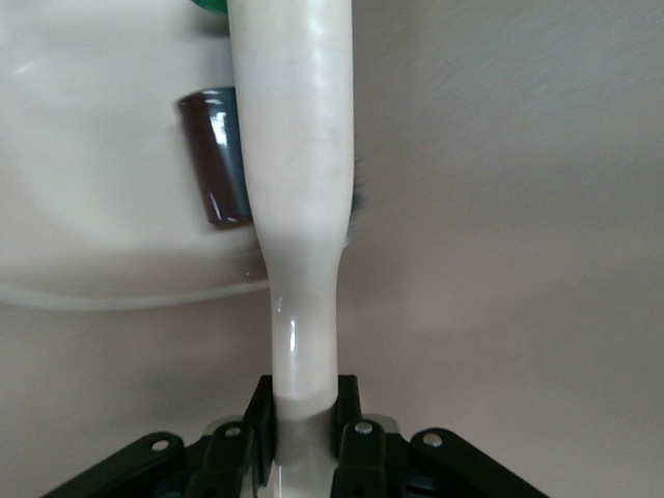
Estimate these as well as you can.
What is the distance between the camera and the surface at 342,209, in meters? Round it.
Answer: The camera is 0.14 m from the surface at 342,209.
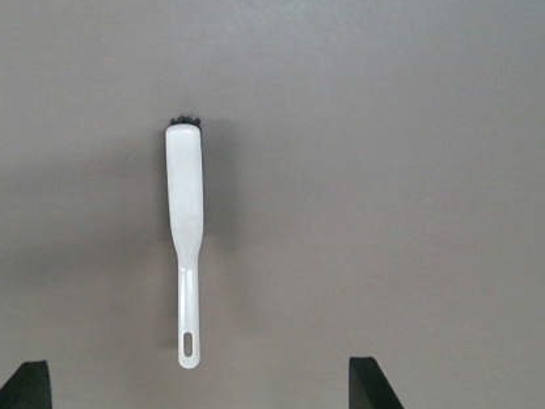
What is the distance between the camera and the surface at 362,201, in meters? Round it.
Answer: The camera is 0.63 m from the surface at 362,201.
